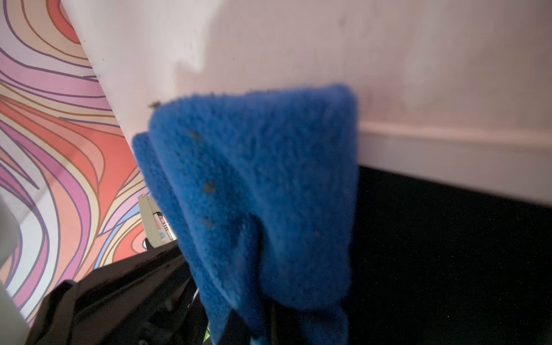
line length the spot at pixel (74, 311) to the spot at pixel (110, 154) (millimetres): 452
farther item, the spot at pixel (116, 270) vs the spot at pixel (281, 271): spot at pixel (116, 270)
estimated depth of the spot at pixel (61, 131) (millimetres): 389
viewer distance to the spot at pixel (85, 298) (millimetres): 108
